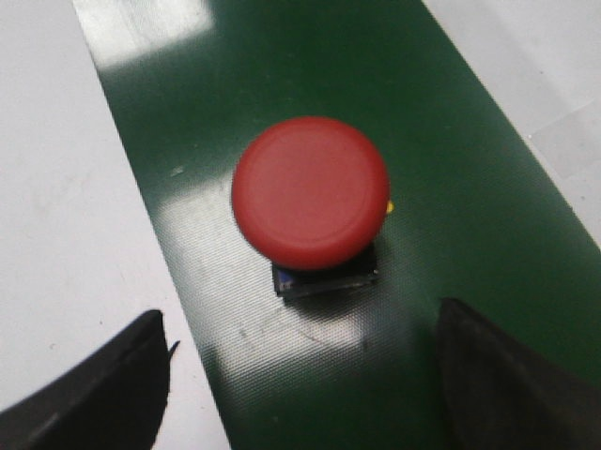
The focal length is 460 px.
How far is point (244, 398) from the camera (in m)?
0.162
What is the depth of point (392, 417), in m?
0.157
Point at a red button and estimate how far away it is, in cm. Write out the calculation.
Pixel: (312, 185)
Opposite edges: (232, 193), (389, 193)
Apparent span = 389 − 232 = 157 px
Real span ≈ 3.0 cm
Distance from the camera = focal length × real span / apparent span = 460 × 3.0 / 157 = 8.8 cm
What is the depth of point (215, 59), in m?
0.209
